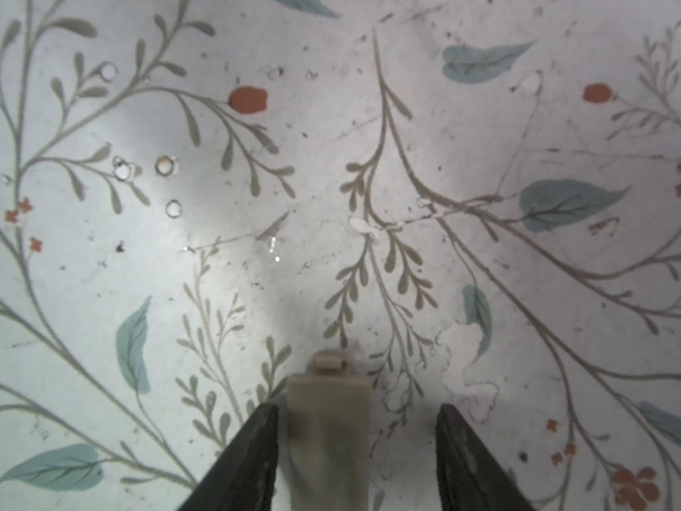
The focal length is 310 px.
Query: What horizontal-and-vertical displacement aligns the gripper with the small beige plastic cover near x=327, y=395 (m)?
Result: 0.007 left, 0.010 up
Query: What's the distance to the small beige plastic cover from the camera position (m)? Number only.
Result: 0.091
